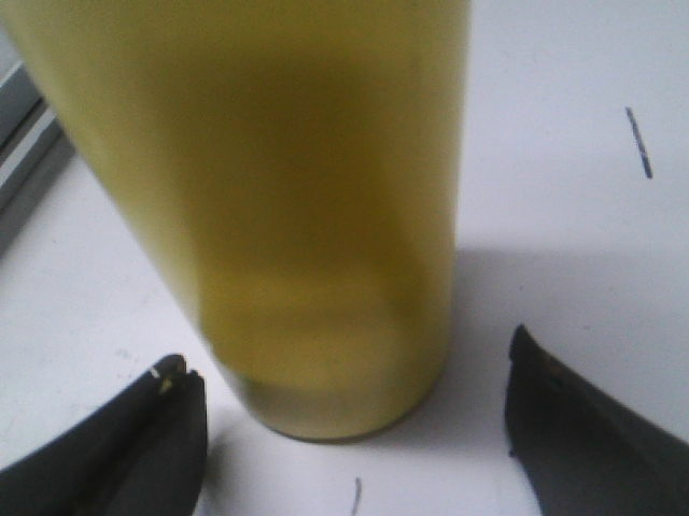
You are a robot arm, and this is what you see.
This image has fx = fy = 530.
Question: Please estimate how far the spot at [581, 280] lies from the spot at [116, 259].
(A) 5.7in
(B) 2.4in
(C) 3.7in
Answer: A

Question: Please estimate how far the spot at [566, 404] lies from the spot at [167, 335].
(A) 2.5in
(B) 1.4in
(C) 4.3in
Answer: C

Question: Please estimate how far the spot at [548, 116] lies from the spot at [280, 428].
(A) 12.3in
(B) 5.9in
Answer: B

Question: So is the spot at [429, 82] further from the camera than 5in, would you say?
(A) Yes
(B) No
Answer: B

